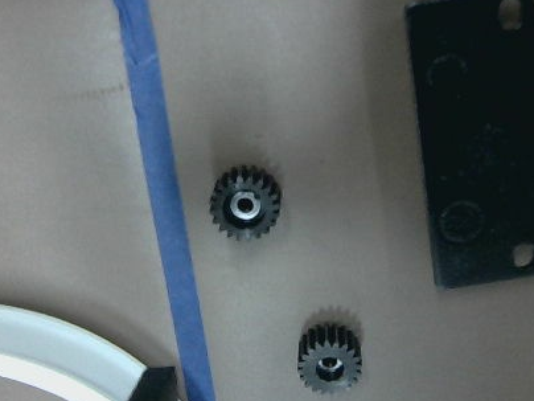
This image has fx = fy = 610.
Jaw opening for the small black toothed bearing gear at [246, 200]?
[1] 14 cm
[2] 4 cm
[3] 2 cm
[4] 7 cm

3

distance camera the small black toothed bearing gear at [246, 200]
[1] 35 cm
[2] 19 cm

2

